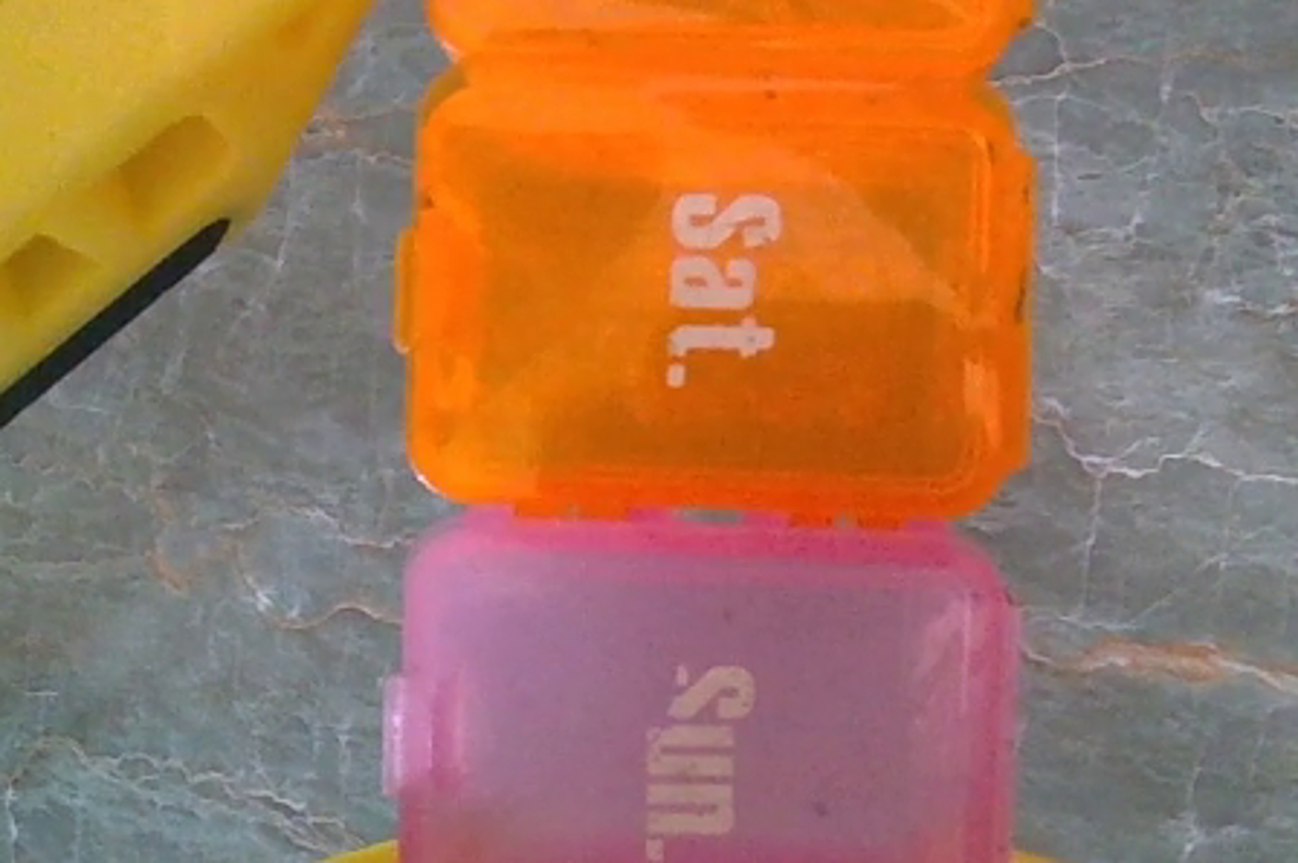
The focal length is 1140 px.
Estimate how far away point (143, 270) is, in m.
0.091
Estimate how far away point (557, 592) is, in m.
0.071
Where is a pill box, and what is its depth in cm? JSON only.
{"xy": [685, 293], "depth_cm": 7.2}
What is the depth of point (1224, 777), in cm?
16.5
